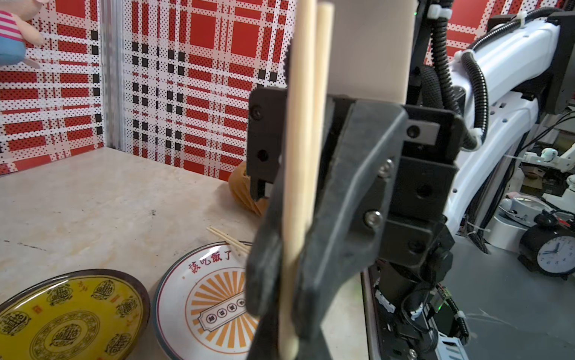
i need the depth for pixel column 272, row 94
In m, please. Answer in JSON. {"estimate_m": 0.120}
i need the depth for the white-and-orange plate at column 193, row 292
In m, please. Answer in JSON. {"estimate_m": 0.344}
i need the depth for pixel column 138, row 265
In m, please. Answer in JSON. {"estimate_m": 0.371}
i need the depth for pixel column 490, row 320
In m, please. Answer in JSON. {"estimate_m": 0.412}
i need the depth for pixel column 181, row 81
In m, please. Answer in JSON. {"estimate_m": 0.676}
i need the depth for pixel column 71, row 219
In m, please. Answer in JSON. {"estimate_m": 0.423}
